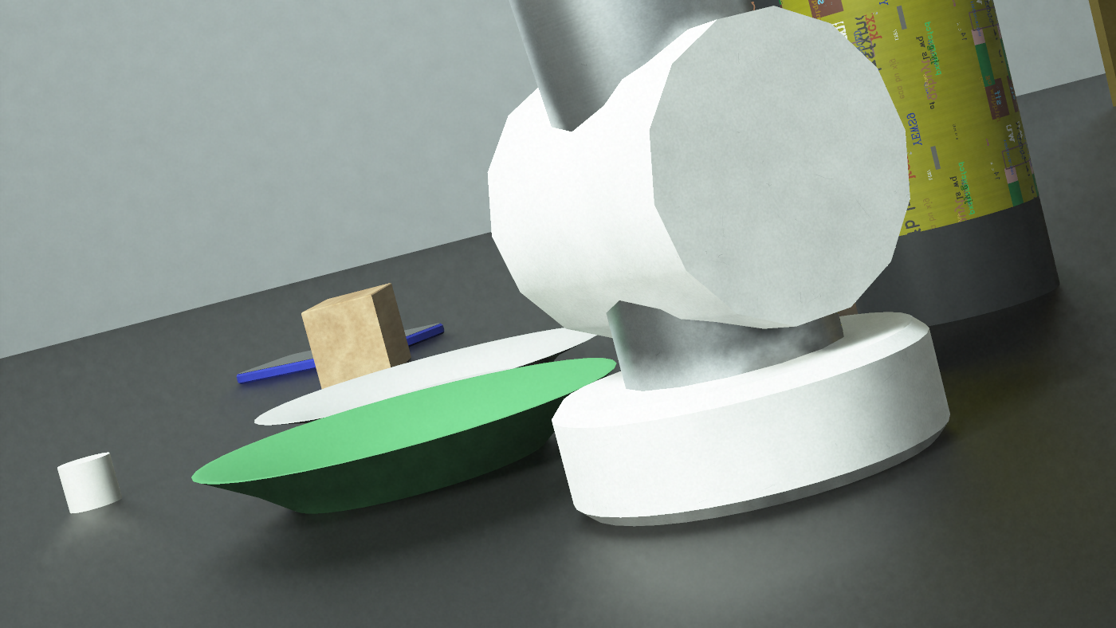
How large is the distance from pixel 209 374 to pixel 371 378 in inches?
24.39

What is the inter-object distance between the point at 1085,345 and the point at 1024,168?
16.5 centimetres

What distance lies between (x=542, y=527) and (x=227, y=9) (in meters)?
3.089

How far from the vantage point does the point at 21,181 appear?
3567mm

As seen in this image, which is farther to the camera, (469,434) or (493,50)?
(493,50)

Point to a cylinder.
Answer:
[89,483]

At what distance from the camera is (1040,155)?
1.626m

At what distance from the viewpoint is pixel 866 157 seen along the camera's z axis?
521 mm

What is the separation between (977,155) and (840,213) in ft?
0.852

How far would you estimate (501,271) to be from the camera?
203.4cm

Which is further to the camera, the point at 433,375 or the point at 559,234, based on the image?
the point at 433,375

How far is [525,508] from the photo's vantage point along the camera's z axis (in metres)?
0.592

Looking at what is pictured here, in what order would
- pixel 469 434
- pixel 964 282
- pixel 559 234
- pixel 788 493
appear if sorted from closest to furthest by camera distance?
pixel 788 493, pixel 559 234, pixel 469 434, pixel 964 282

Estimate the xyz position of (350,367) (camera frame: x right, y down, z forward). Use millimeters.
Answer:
(-132, 34, 1152)

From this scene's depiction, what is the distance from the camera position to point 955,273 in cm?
75.7

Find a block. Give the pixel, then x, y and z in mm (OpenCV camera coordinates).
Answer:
(355,335), at (-128, 13, 1150)

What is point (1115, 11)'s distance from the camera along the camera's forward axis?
2143mm

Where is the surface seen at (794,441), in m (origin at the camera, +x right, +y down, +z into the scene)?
(0.065, 0.035, 0.497)

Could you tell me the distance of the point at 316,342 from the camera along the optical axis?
3.777ft
